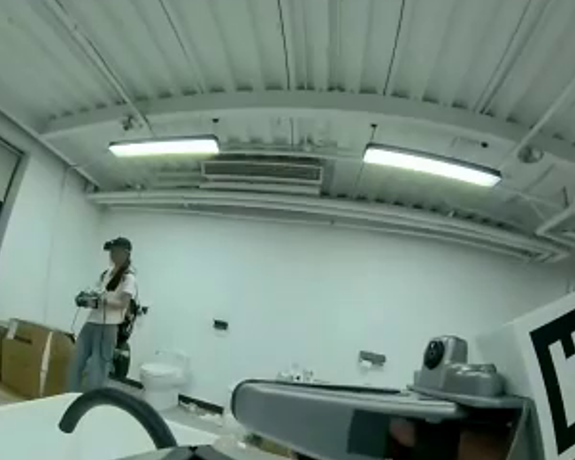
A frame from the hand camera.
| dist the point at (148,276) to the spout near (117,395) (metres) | 3.73 |
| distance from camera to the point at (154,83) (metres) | 2.41 |
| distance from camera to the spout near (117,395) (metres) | 0.25 |
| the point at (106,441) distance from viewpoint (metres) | 0.75 |
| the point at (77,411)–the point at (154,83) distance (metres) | 2.82 |
